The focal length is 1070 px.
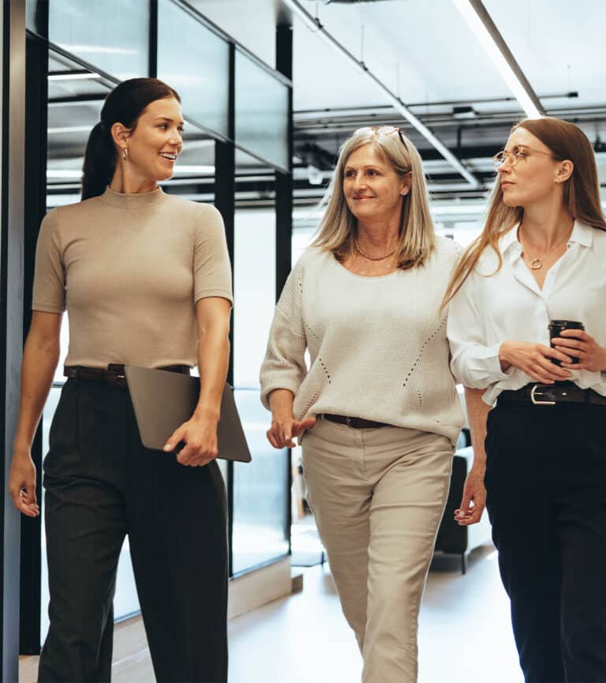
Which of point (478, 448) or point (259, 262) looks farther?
point (259, 262)

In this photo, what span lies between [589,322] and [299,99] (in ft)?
24.8

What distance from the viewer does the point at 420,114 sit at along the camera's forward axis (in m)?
10.3

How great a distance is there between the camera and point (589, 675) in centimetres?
237

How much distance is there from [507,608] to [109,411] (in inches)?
147

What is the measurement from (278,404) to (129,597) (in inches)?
73.5

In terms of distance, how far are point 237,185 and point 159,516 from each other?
3453 millimetres

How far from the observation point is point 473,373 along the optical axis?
2.54 m

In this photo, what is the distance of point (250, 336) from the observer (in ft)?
19.2

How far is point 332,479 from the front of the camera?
8.87 ft

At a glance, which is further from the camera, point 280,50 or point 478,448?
point 280,50

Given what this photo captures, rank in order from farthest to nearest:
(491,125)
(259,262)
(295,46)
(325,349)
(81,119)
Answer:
(491,125) → (295,46) → (259,262) → (81,119) → (325,349)

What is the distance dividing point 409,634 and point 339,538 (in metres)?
0.34

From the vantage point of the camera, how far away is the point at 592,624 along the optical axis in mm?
2373

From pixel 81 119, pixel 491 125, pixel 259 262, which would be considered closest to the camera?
pixel 81 119

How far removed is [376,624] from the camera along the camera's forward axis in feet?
8.18

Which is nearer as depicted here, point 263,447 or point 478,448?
point 478,448

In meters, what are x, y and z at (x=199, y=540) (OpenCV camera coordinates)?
(-0.22, 0.43, 2.31)

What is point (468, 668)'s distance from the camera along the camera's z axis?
13.7ft

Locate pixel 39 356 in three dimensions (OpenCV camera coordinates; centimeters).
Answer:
(-61, 3, 246)

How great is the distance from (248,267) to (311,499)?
313cm

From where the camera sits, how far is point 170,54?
4750 mm

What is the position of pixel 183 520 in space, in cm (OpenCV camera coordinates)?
(-26, 39, 231)
